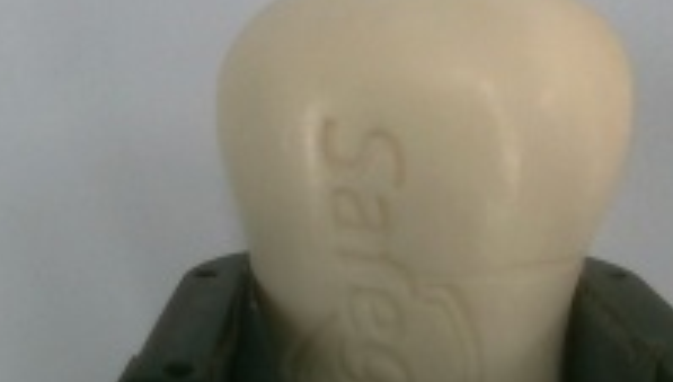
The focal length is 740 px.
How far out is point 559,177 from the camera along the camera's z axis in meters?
0.081

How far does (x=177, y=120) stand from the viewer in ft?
0.476

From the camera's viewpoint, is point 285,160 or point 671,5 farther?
point 671,5

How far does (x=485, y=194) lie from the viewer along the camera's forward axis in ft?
0.260

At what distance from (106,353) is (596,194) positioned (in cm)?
10.8

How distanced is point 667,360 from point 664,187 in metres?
0.078

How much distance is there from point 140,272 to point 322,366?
7.6 centimetres

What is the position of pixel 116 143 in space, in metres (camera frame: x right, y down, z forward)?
(-0.043, -0.009, 0.146)

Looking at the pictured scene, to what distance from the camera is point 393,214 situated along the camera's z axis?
0.264ft

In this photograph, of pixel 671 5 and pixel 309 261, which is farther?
pixel 671 5

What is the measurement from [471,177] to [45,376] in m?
0.114

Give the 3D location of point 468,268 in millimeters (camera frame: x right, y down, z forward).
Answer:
(14, 9, 80)

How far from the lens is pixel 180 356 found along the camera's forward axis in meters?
0.074

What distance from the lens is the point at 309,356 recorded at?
85 mm

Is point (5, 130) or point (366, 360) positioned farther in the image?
point (5, 130)

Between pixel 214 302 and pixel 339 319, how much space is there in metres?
0.015

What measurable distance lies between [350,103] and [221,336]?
1.14 inches

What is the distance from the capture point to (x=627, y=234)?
143 mm

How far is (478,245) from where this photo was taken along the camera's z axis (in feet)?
0.262

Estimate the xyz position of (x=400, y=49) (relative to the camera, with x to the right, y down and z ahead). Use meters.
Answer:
(0.007, -0.015, 0.080)

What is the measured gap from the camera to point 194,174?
0.146m
